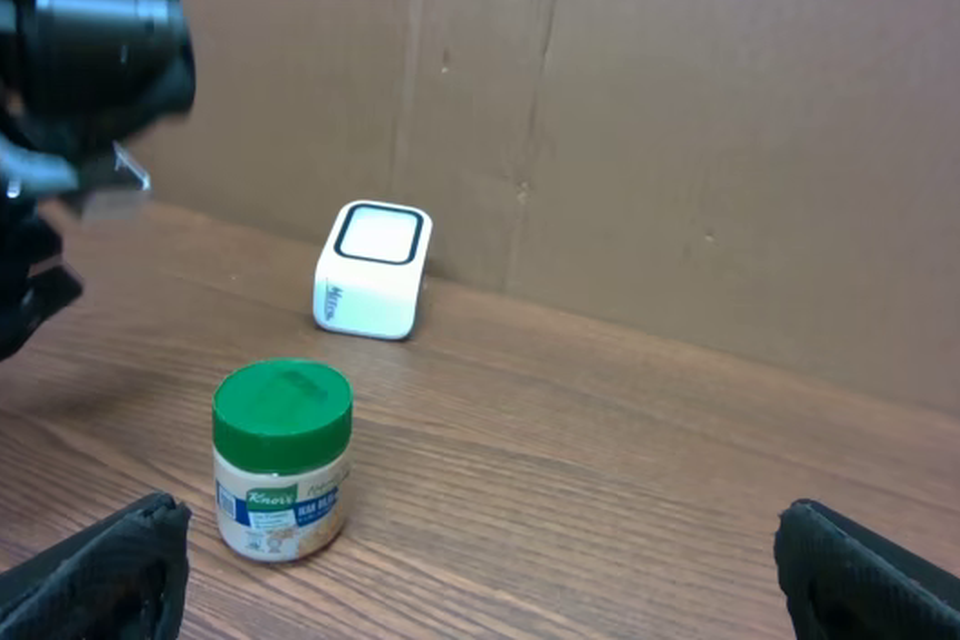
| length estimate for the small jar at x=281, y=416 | 98 millimetres |
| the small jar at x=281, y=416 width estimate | 59 millimetres |
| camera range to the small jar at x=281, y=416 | 267 millimetres |
